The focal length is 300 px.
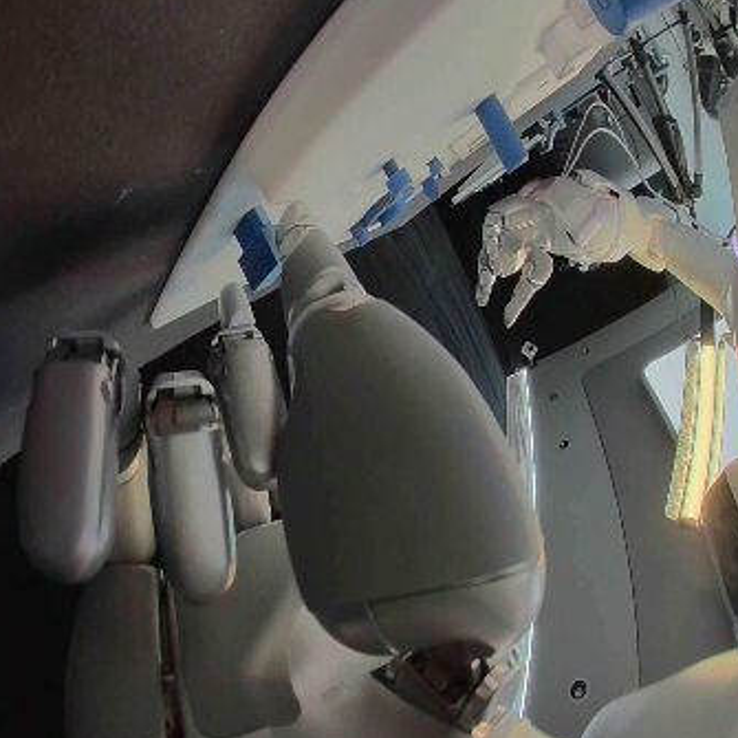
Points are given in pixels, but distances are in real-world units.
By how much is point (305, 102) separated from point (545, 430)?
2.677 m

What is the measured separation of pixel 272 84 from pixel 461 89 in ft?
0.295

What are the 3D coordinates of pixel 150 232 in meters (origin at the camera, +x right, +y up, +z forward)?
(-0.083, 0.042, 0.089)

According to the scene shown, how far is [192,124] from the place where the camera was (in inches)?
2.46

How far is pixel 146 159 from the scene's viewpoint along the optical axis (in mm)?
59

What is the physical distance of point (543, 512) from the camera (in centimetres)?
176.7

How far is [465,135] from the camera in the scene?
213mm

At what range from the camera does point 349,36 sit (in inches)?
2.44

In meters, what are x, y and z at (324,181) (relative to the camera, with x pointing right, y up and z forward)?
(-0.018, 0.066, 0.120)

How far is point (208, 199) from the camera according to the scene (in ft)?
0.333

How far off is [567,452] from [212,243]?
2493 mm

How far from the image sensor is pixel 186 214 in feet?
0.322

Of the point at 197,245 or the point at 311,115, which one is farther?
the point at 197,245

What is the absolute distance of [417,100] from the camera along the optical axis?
3.86 inches

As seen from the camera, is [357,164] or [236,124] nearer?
[236,124]

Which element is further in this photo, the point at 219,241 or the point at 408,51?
the point at 219,241
